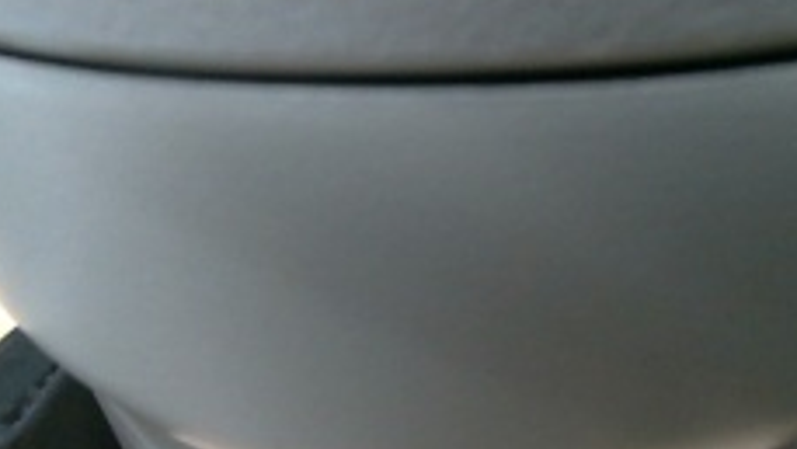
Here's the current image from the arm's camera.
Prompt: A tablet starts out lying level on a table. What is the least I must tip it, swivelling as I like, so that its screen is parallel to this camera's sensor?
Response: 52 degrees.

